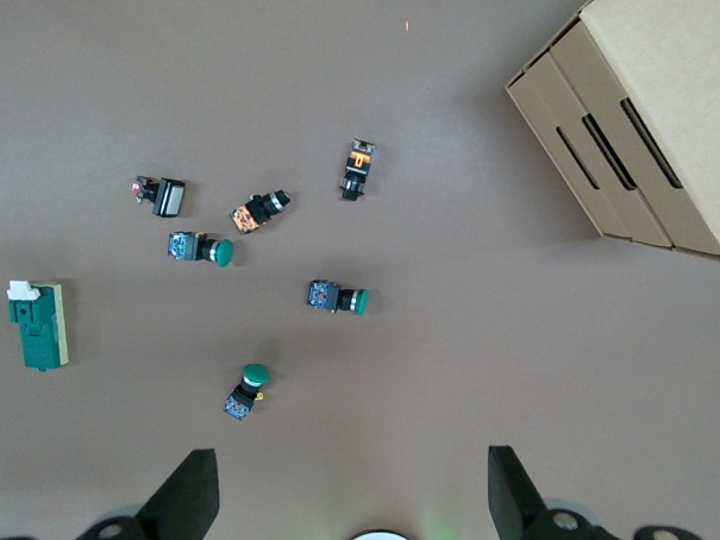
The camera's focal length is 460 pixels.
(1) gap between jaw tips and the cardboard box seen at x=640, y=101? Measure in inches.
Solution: ~14.0 in
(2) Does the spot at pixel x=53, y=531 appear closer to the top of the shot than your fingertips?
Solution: no
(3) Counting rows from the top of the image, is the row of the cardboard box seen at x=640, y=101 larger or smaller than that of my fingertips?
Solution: smaller
